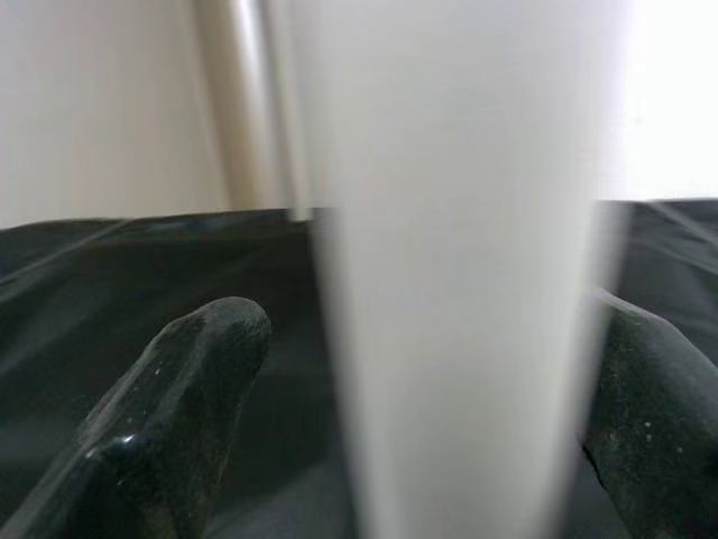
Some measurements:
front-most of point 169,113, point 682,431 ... point 682,431
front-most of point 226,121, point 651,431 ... point 651,431
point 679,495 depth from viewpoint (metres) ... 0.064
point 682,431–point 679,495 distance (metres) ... 0.010
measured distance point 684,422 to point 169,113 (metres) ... 0.918
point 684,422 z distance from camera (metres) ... 0.061
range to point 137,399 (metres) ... 0.062
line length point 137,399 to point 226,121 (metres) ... 0.819
